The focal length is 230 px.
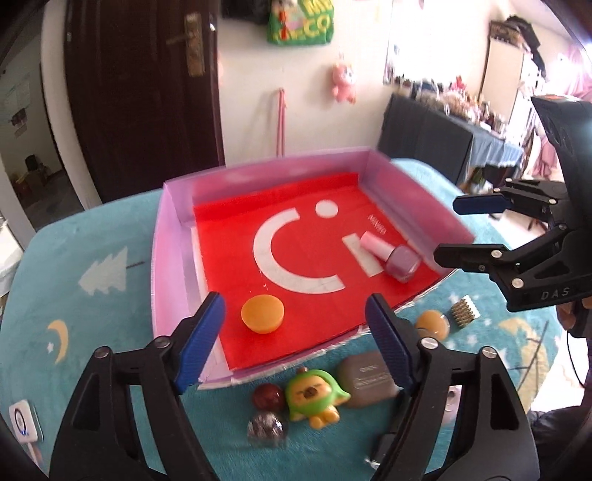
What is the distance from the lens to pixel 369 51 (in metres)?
0.960

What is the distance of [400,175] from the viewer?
291 mm

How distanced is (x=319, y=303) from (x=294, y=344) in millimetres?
49

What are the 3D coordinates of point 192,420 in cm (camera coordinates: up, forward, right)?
(-15.0, 12.6, -8.3)

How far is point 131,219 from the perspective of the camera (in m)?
0.291

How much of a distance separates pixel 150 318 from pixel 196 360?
165 millimetres

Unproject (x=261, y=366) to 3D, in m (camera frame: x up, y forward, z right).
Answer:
(-0.104, 0.160, -0.026)

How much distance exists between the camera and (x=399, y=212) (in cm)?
31.2

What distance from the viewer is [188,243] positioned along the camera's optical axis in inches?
10.28

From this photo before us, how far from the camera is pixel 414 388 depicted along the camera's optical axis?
52mm

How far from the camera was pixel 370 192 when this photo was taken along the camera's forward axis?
0.345 meters

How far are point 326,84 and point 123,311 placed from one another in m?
1.322

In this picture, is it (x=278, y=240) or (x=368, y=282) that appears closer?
(x=368, y=282)

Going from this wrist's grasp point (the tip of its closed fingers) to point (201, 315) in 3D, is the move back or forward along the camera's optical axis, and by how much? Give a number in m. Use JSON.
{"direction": "back", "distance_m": 0.044}

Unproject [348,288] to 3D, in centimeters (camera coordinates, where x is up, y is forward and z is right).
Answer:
(-5.4, 22.7, 5.7)

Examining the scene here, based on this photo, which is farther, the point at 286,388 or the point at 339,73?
the point at 339,73

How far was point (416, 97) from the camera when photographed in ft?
3.672

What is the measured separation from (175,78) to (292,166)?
0.713 m

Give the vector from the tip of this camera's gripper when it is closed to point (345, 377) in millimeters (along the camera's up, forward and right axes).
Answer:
(-74, 19, 40)

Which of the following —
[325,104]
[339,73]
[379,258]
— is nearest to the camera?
[379,258]

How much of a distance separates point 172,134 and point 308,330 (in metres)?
0.915

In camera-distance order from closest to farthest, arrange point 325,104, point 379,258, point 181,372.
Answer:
point 181,372 < point 379,258 < point 325,104

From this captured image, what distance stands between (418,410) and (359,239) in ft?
0.808

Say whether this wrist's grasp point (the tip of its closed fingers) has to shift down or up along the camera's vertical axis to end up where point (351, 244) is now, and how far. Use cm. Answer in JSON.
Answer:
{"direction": "up", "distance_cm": 2.5}

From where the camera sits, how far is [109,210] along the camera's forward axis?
0.305m

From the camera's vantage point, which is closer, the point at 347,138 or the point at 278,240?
the point at 278,240

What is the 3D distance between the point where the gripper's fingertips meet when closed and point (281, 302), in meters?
0.089
